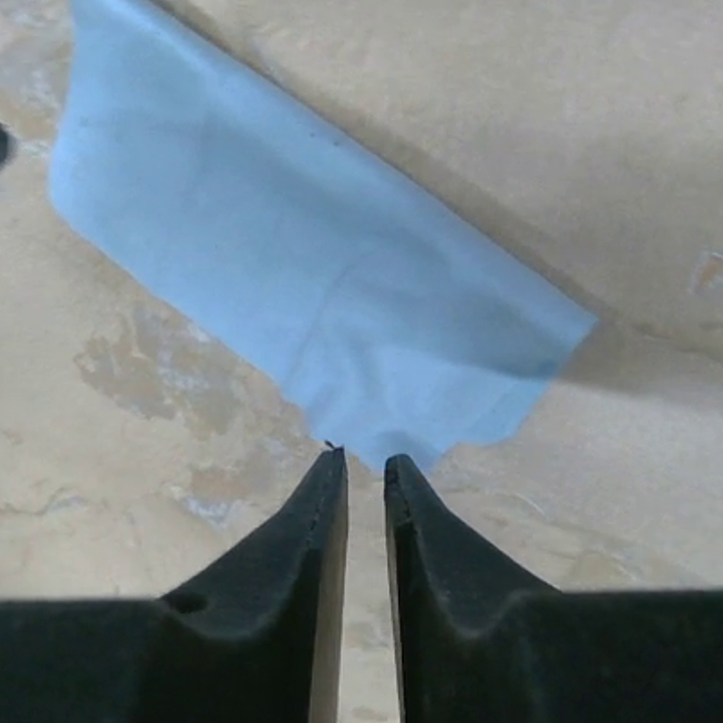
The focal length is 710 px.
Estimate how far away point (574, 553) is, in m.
0.187
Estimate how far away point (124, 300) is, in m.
0.208
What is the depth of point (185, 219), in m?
0.186
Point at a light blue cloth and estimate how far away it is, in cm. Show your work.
Pixel: (417, 343)
Endpoints: (68, 88), (520, 424)
Span in pixels = √((520 − 68)² + (424 − 88)²) = 563 px
Real span ≈ 14.4 cm
Distance = focal length × real span / span in pixels = 710 × 14.4 / 563 = 18.2 cm
